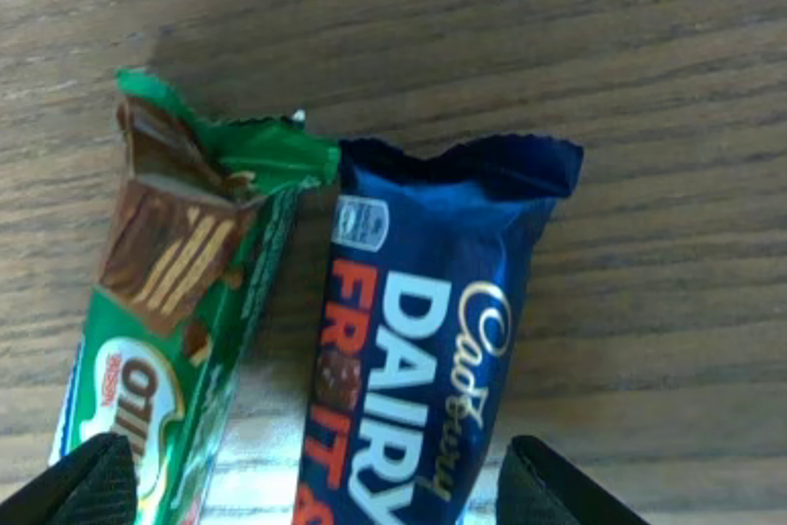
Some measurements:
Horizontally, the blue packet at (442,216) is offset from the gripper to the right.
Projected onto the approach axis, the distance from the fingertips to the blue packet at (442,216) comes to 0.7 in.
